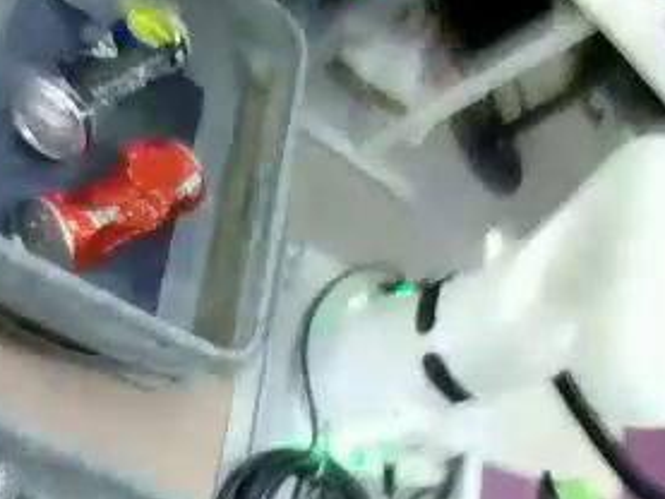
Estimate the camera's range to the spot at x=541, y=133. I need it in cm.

317

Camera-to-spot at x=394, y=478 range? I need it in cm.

82

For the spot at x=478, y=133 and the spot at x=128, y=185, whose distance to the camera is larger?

spot at x=478, y=133

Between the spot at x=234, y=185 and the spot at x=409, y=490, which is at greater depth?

spot at x=409, y=490

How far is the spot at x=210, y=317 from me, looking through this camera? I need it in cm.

54

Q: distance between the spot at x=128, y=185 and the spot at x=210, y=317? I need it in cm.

10

